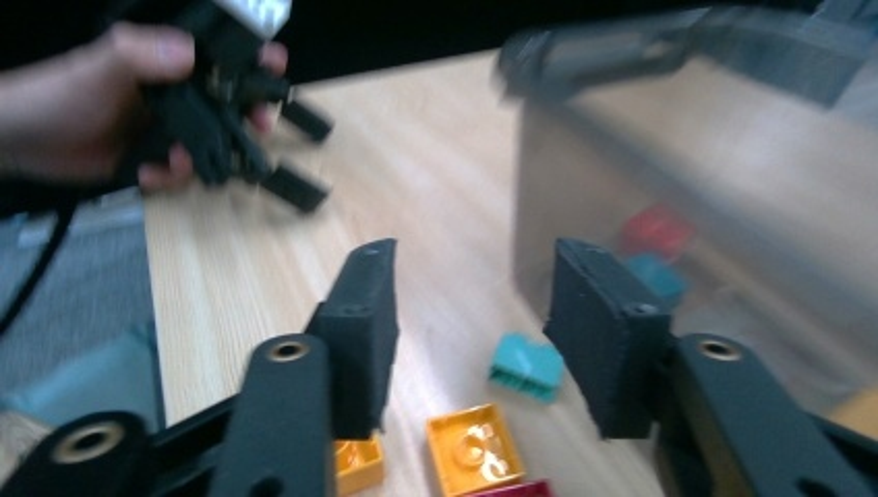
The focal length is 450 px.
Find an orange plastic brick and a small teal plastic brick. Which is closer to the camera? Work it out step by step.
Orange plastic brick: at (477, 460), depth ≈ 17.8 cm
Small teal plastic brick: at (529, 363), depth ≈ 20.6 cm
Comparison: 17.8 < 20.6
Answer: orange plastic brick
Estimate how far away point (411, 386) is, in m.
0.214
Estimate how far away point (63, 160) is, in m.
0.283
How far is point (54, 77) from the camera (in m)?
0.250
